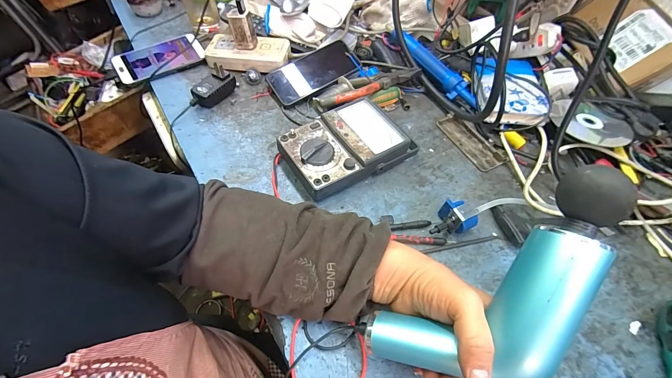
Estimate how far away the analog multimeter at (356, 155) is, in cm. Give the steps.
Opposite edges: (292, 172), (397, 126)
True size across the line of sight ≈ 17.1 cm
Apparent size = √((397 − 292)² + (172 − 126)²) = 115 px
Focal length ≈ 310 px
Depth = focal length × true size / apparent size = 310 × 17.1 / 115 = 46.1 cm
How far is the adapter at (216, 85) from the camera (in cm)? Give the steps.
Opposite edges: (227, 71), (195, 104)
True size across the line of sight ≈ 7.8 cm
Apparent size = √((227 − 195)² + (104 − 71)²) = 46 px
Depth = focal length × true size / apparent size = 310 × 7.8 / 46 = 52.6 cm
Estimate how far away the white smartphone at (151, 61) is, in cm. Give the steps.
Opposite edges: (115, 72), (202, 46)
True size across the line of sight ≈ 16.7 cm
Apparent size = √((202 − 115)² + (72 − 46)²) = 91 px
Depth = focal length × true size / apparent size = 310 × 16.7 / 91 = 56.9 cm
